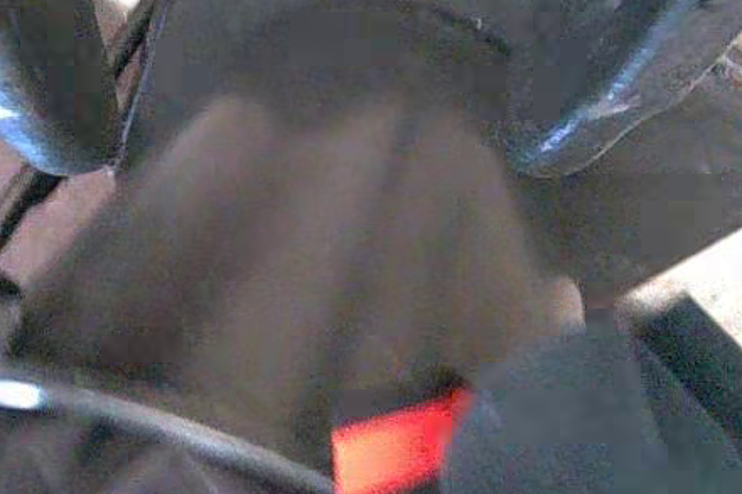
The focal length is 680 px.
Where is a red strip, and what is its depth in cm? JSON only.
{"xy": [388, 454], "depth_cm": 12.2}
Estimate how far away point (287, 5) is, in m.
0.37
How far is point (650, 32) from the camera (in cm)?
6.6
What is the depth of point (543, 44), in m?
0.09
